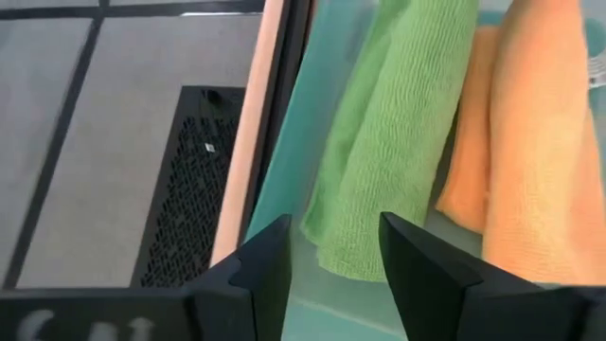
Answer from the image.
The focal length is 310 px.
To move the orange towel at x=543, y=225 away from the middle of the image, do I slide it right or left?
Right
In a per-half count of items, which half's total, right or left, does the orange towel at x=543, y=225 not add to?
Left
